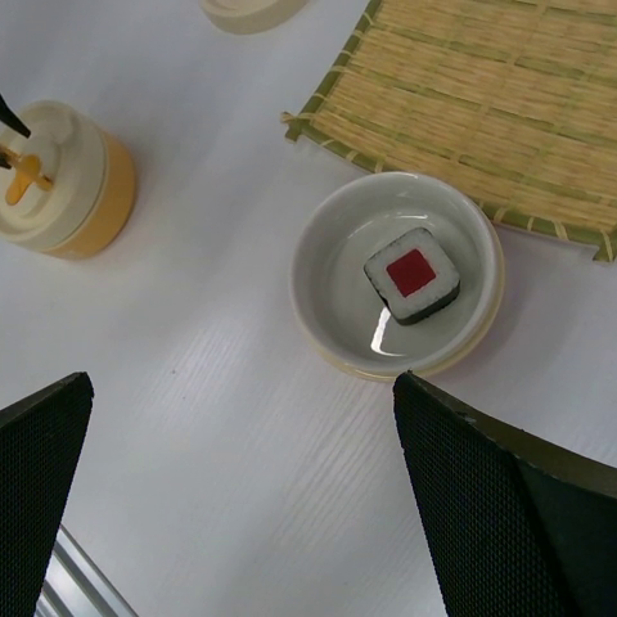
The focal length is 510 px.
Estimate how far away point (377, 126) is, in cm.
32.9
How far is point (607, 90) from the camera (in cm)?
27.9
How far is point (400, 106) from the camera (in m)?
0.33
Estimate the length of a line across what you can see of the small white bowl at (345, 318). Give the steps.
Real size ≈ 11.0 cm
Opposite edges: (291, 276), (503, 276)
Size in the image = 503 - 291 = 212 px
